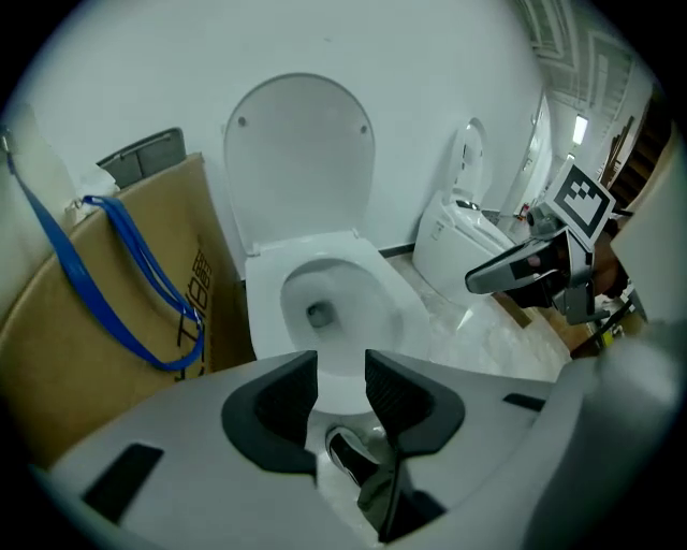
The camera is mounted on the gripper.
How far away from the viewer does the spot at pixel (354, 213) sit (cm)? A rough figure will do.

47 cm.

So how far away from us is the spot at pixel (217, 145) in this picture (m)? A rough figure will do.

0.35 m.

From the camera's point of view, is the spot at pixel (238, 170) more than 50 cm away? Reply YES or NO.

NO.

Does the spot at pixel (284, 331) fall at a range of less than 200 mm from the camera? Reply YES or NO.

NO.

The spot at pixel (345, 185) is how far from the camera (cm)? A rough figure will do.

40 cm.

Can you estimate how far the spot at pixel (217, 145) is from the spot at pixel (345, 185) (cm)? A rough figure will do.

43 cm.

